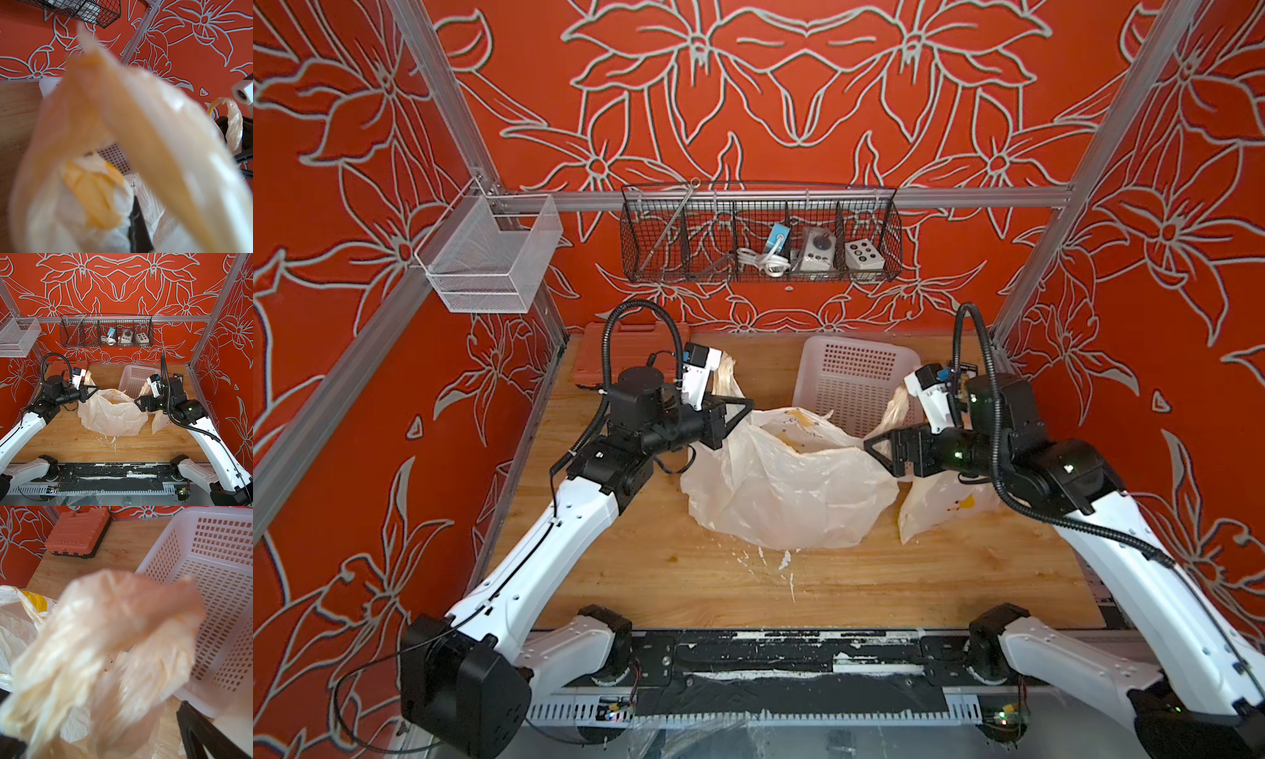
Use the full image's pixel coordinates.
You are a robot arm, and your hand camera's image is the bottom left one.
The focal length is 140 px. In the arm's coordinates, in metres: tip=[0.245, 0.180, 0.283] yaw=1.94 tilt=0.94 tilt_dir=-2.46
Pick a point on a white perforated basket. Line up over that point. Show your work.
White perforated basket: at (242, 583)
Spot straight below the gripper: (157, 700)
Error right in the picture ≈ 0.219 m
Error up in the picture ≈ 0.235 m
Picture right, in the arm's axes = (cos(yaw), sin(yaw)) = (cos(1.94), sin(1.94)) = (-0.361, 0.933)
Picture up, in the arm's axes = (-sin(yaw), cos(yaw)) = (-0.933, -0.361)
Move = error right · picture right + error up · picture up = 0.219 · (-0.361, 0.933) + 0.235 · (-0.933, -0.361) = (-0.298, 0.119) m
New position = tip + move = (0.245, 0.180) + (-0.298, 0.119) = (-0.053, 0.299) m
Length of the move = √((-0.298)² + 0.119²) = 0.321 m
Lined up before moving (within 0.02 m)? 0.321 ≥ 0.02, so no
